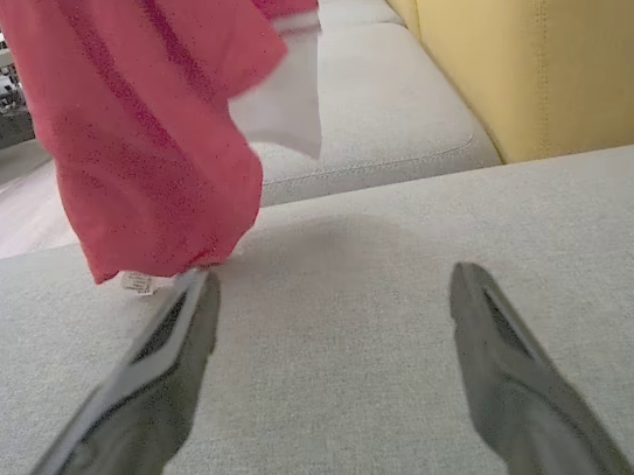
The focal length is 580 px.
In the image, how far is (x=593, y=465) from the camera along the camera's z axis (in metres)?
0.069

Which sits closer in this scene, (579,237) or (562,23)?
(579,237)

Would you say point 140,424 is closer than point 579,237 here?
Yes

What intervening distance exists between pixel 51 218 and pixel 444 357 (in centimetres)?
157.2

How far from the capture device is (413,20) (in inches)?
57.61

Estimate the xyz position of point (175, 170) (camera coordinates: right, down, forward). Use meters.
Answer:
(-0.085, -0.041, 0.350)

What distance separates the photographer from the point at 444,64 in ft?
3.365

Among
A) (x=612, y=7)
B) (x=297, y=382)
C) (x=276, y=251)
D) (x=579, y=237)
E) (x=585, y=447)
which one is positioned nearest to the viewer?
(x=585, y=447)

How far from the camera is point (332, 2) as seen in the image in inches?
78.32

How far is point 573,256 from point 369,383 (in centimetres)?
15.4

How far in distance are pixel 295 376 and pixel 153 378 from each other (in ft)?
0.777

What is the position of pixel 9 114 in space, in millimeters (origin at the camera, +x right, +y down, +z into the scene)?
(-1353, -541, 2509)

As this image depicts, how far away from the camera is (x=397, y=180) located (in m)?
0.681

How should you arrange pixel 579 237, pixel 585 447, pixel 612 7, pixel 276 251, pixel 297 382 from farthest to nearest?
pixel 612 7 > pixel 276 251 > pixel 579 237 > pixel 297 382 > pixel 585 447

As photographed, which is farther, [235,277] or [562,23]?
[562,23]

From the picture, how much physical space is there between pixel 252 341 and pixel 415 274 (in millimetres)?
108

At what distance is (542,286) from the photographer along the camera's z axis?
1.085ft

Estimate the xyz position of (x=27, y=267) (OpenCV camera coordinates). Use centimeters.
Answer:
(-26.0, 2.7, 52.4)

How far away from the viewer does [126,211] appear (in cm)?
35.7

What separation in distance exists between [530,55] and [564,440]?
1.928 feet

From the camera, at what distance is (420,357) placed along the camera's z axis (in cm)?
30.4

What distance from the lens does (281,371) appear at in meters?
0.319

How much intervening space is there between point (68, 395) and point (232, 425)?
0.112 m
